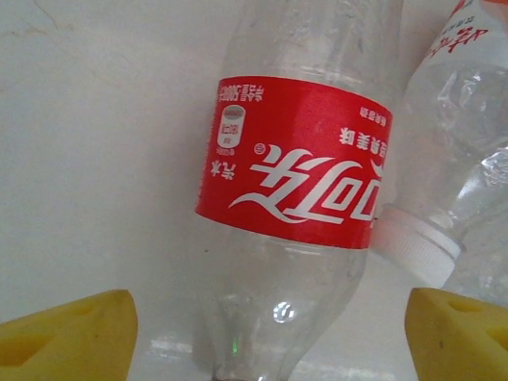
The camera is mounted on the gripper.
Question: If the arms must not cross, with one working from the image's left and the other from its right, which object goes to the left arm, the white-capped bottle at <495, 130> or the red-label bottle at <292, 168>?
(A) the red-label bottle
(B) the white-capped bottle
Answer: (A) the red-label bottle

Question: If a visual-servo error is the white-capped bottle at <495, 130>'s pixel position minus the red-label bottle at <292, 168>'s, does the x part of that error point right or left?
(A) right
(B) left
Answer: (A) right

